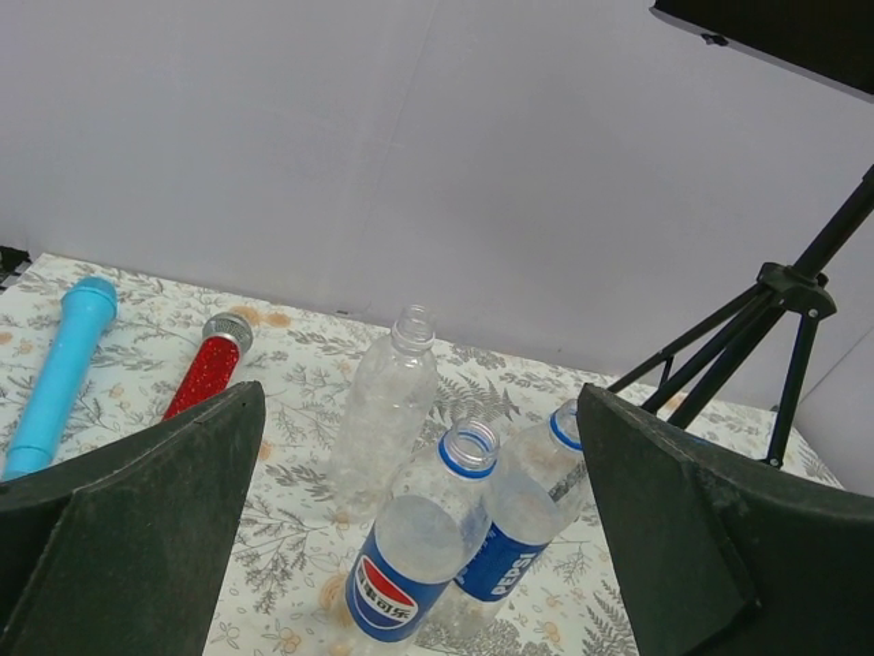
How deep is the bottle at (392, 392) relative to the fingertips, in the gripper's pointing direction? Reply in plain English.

Along the tool axis, the bottle at (392, 392) sits beyond the tool tip by 13.8 cm.

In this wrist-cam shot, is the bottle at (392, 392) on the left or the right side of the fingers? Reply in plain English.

Horizontally, the bottle at (392, 392) is offset from the gripper to the left.

